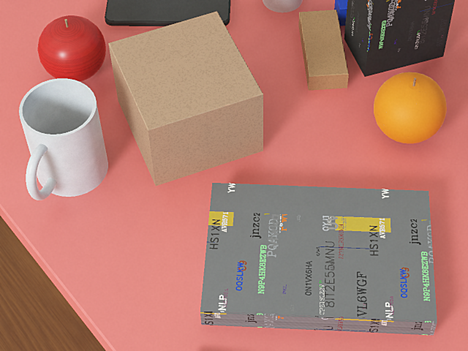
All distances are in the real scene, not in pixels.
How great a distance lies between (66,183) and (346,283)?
300 mm

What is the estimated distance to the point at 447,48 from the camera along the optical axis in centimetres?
116.6

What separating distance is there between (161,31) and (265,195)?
0.673 ft

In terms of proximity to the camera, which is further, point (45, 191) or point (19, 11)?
point (19, 11)

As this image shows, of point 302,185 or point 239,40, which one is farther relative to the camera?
point 239,40

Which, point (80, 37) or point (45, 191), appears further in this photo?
point (80, 37)

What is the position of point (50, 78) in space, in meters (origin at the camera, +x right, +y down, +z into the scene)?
(-0.206, -0.109, 1.151)

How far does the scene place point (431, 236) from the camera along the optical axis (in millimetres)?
983

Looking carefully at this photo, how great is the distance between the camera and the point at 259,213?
3.290 ft

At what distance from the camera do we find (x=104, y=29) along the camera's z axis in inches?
47.07

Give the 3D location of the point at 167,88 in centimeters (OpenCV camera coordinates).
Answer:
(-6.6, -8.7, 101.5)

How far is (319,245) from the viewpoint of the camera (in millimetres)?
979

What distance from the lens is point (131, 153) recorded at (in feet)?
3.55

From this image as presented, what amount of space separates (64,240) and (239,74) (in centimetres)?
24.1

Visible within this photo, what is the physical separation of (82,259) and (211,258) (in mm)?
131

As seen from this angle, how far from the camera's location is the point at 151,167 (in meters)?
1.05

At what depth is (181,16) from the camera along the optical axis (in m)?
1.19

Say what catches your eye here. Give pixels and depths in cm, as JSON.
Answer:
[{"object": "book", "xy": [319, 259], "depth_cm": 97.0}, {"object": "box", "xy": [323, 50], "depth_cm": 113.5}]
